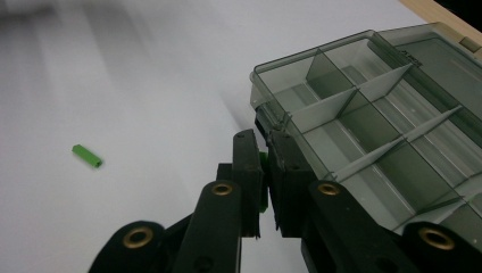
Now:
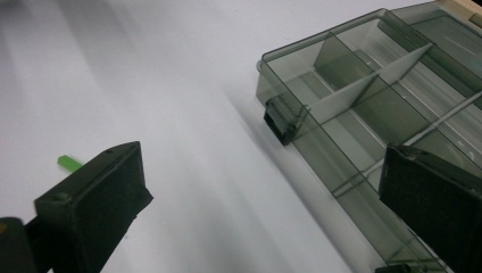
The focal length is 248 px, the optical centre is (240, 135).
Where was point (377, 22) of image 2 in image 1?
[367, 41]
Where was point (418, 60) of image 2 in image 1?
[402, 78]
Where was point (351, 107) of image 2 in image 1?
[337, 118]
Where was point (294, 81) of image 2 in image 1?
[286, 91]
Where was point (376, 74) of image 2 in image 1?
[357, 88]
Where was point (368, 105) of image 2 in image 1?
[353, 116]
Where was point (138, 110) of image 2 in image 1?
[144, 109]
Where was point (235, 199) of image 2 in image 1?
hidden
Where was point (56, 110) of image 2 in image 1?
[74, 105]
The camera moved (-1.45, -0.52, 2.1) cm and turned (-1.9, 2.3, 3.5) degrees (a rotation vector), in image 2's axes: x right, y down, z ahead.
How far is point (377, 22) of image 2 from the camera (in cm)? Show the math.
Same point in image 1: (367, 41)
Lens distortion: small
Without the rotation = (367, 41) rotated by (1.9, -2.3, -3.5) degrees = (350, 26)
Disparity in x = 350 - 377 = -27 px
Pixels from centre = 350 - 240 = 110 px
Depth = (focal length * move right - pixels from centre * move ahead) / disparity = (248 * (-1.45) - 110 * 2.1) / (-27) = (-359.6 - 231) / (-27) = -590.6 / (-27) = 21.9 cm
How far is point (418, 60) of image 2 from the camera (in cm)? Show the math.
Same point in image 1: (402, 78)
Lens distortion: small
Without the rotation = (402, 78) rotated by (1.9, -2.3, -3.5) degrees = (386, 61)
Disparity in x = 386 - 418 = -32 px
Pixels from centre = 386 - 240 = 146 px
Depth = (focal length * move right - pixels from centre * move ahead) / disparity = (248 * (-1.45) - 146 * 2.1) / (-32) = (-359.6 - 306.6) / (-32) = -666.2 / (-32) = 20.8 cm
